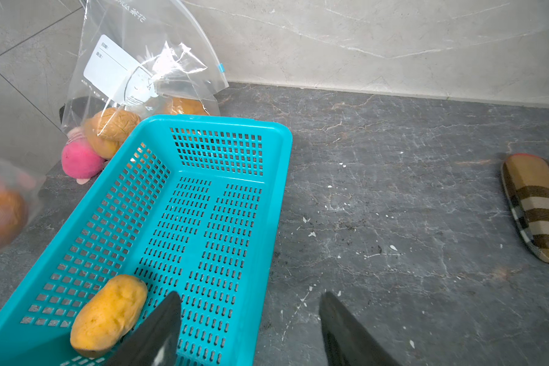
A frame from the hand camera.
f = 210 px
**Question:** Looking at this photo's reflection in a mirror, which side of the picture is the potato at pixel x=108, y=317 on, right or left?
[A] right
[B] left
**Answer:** A

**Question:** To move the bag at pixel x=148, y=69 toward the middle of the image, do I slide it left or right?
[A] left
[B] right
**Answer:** B

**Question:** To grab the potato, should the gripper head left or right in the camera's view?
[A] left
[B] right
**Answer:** A

